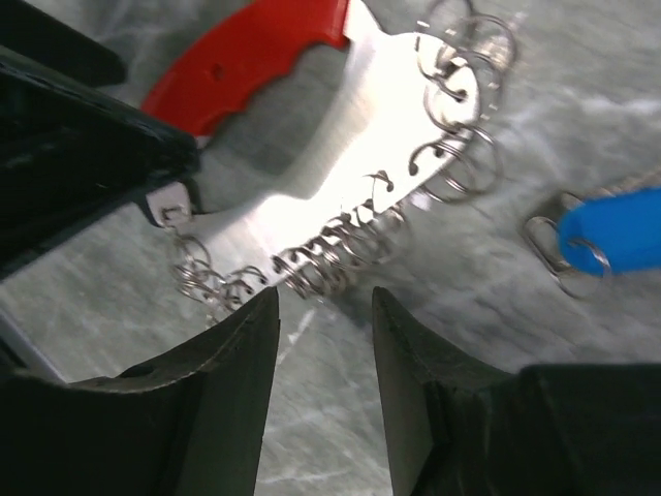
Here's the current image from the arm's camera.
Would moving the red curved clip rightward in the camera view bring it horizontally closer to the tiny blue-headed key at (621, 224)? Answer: Yes
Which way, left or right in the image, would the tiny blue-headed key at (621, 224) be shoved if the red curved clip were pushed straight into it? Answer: Right
